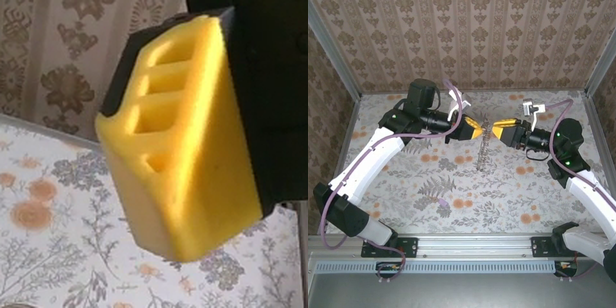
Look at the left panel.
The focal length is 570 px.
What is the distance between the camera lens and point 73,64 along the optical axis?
73.7cm

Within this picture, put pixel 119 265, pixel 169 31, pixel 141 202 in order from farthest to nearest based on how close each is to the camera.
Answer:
pixel 119 265 → pixel 169 31 → pixel 141 202

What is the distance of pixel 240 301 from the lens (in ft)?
1.905

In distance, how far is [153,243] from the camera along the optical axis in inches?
4.61

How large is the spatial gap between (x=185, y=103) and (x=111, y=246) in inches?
19.18

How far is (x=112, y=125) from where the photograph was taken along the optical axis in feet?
0.425

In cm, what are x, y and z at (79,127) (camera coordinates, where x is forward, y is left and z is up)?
(79.1, 9.8, 3.4)

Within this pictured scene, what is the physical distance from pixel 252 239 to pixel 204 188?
1.838 ft

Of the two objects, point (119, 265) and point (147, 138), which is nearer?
point (147, 138)

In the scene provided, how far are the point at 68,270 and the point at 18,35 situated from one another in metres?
0.314

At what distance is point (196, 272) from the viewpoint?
23.53 inches

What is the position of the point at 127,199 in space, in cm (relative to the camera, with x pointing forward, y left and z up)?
(12.4, 0.6, -1.0)

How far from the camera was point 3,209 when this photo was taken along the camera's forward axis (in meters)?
0.601

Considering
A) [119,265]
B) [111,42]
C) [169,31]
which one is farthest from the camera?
[111,42]

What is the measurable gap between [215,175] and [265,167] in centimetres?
4.9

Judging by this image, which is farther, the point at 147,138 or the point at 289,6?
the point at 289,6

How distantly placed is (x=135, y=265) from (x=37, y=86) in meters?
0.297

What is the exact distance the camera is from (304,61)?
0.529 ft

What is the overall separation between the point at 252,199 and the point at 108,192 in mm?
511

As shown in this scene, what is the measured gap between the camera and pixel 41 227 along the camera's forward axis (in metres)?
0.595

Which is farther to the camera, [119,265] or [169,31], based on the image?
[119,265]

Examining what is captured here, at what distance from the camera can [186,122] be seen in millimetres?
120

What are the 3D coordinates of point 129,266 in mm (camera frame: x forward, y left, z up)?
(583, 24, -116)
